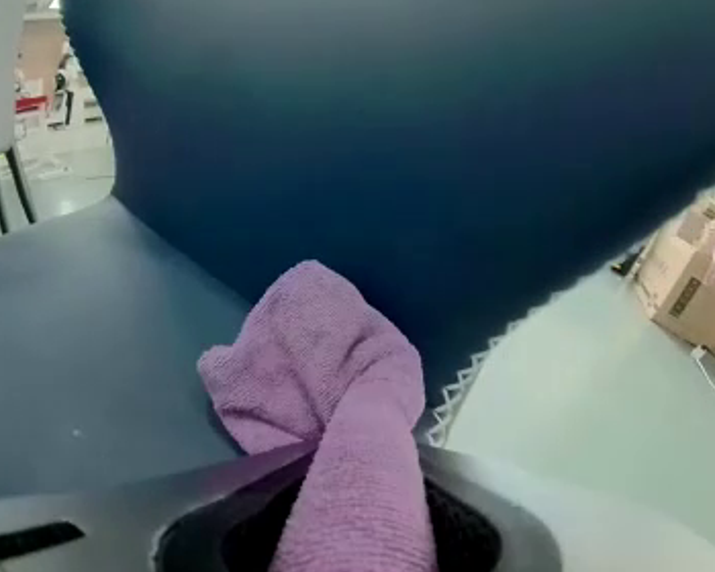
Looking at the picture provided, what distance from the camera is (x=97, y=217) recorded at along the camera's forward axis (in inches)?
8.80

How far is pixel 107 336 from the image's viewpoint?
0.463 ft

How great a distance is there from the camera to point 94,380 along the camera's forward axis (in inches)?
4.74

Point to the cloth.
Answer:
[334, 407]

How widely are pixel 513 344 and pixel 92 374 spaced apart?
1.054 m

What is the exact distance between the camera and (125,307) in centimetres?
15.9

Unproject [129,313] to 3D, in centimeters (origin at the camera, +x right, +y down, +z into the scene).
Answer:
(-13.2, 1.6, 15.7)

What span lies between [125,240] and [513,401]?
2.864ft

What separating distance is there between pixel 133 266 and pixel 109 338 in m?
0.066

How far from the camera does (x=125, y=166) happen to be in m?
0.216

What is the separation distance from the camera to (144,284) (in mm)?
176

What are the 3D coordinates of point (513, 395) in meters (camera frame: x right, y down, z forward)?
(0.426, 0.300, 0.758)

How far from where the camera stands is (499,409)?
71.3 centimetres

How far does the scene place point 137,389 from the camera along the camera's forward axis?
0.126 meters
